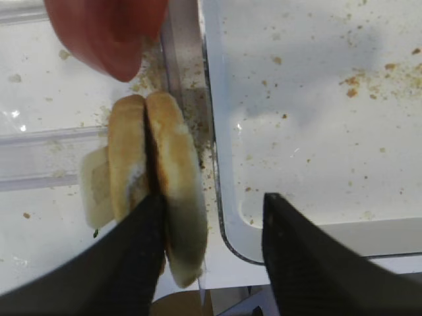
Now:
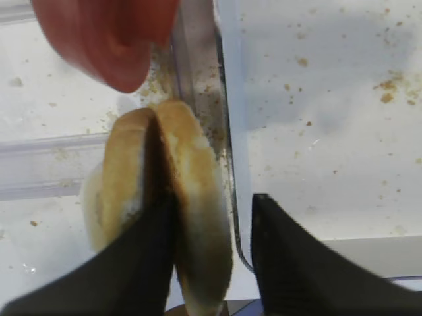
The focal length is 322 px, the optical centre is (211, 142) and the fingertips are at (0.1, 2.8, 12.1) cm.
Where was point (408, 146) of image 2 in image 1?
[372, 136]
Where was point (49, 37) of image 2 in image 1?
[57, 30]
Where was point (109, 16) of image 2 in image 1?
[109, 13]
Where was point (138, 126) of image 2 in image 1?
[137, 106]
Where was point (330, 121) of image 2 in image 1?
[303, 113]
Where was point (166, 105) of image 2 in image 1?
[153, 96]
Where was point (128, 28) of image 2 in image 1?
[124, 24]
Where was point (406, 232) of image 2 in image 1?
[374, 216]
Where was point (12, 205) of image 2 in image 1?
[7, 196]
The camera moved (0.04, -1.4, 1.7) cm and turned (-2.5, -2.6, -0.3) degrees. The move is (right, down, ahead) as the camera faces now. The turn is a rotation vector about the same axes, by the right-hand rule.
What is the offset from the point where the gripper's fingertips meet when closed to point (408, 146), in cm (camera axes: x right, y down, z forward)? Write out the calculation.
In image 1: (372, 136)
Lens distortion: small
Corrected for the turn = (372, 136) rotated by (2.5, 2.6, 0.3) degrees = (391, 123)
Disparity in y = 123 - 146 = -23 px
Pixels from centre = 123 - 142 = -19 px
Depth = (focal length * move down - pixels from centre * move ahead) / disparity = (322 * (-1.4) - (-19) * 1.7) / (-23) = (-450.8 - (-32.3)) / (-23) = -418.5 / (-23) = 18.2 cm
Right of the camera = (x - centre x) * depth / focal length = (408 - 211) * 18.2 / 322 = 11.1 cm
Down from the camera = (y - centre y) * depth / focal length = (146 - 142) * 18.2 / 322 = 0.2 cm
From the fingertips = (right, down, depth) - fingertips = (11.1, 0.2, 18.2) - (0.1, 2.8, 12.1) = (11.0, -2.6, 6.1) cm
Between the fingers? no
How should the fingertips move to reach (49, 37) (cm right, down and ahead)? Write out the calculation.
In image 1: (57, 30)
Lens distortion: small
Corrected for the turn = (57, 30) rotated by (2.5, 2.6, 0.3) degrees = (73, 16)
Disparity in x = 73 - 49 = 24 px
Pixels from centre = 73 - 211 = -138 px
Depth = (focal length * move right - pixels from centre * move ahead) / disparity = (322 * 0.04 - (-138) * 1.7) / 24 = (12.88 - (-234.6)) / 24 = 247.48 / 24 = 10.3 cm
Right of the camera = (x - centre x) * depth / focal length = (49 - 211) * 10.3 / 322 = -5.2 cm
Down from the camera = (y - centre y) * depth / focal length = (37 - 142) * 10.3 / 322 = -3.4 cm
From the fingertips = (right, down, depth) - fingertips = (-5.2, -3.4, 10.3) - (0.1, 2.8, 12.1) = (-5.3, -6.2, -1.8) cm
Between the fingers? no
